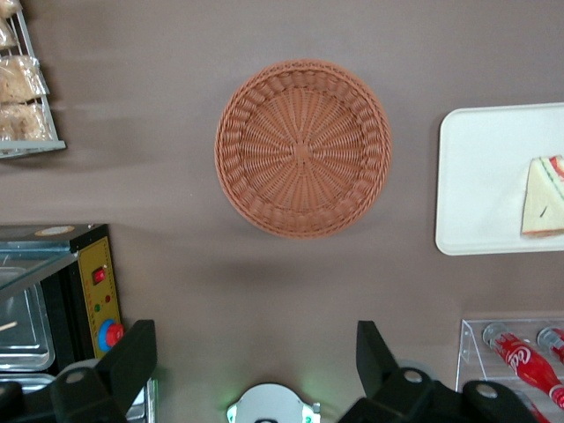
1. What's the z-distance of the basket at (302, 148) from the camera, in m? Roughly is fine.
0.60
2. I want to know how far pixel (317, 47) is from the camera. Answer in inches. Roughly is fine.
23
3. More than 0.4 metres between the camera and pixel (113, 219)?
Yes.
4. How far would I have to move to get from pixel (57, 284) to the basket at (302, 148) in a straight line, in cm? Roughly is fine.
46
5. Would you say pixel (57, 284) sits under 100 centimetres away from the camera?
Yes.
